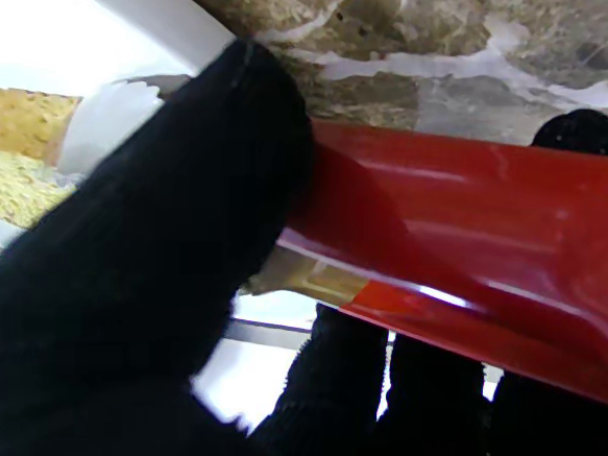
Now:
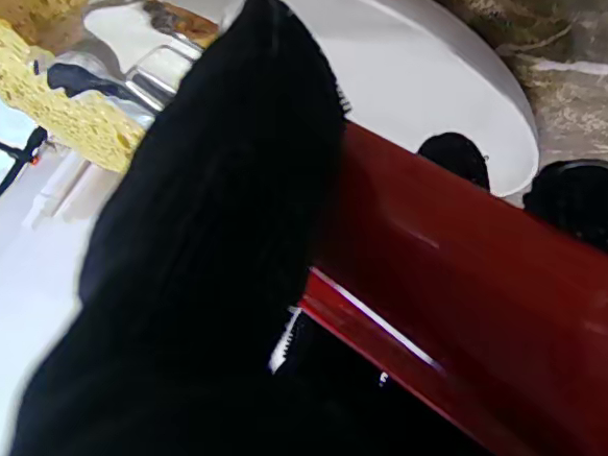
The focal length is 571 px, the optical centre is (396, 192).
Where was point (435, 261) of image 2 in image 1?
moved
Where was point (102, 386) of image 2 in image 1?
on the gripper
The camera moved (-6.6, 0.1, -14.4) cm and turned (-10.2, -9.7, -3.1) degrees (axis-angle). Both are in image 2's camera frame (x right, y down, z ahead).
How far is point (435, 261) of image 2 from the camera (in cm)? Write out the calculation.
In image 1: it moved, so can't triangulate
Depth by eye ~ 8.8 cm
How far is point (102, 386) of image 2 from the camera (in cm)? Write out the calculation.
In image 1: it moves with the camera, so can't triangulate
Depth by eye ~ 5.4 cm
